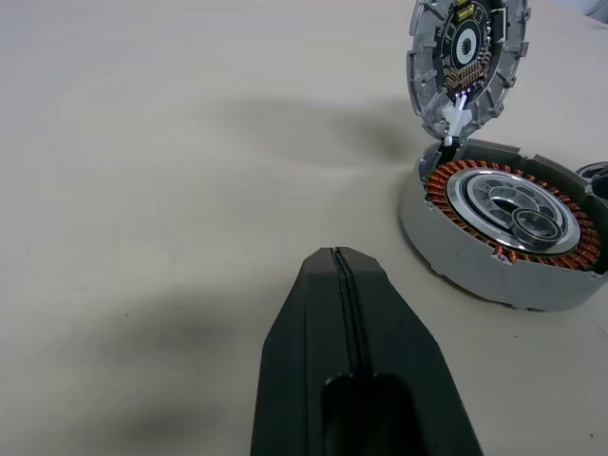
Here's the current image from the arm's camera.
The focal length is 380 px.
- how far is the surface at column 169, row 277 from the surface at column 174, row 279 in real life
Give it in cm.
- Estimated: 0.2 cm.
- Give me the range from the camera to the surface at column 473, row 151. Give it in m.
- 0.192 m or so.
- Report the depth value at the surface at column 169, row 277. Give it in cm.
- Close to 13.7 cm.
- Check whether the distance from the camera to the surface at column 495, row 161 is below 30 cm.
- Yes.
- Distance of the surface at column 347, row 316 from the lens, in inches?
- 2.7 in, roughly.
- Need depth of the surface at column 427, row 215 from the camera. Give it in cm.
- 15.6 cm, roughly.
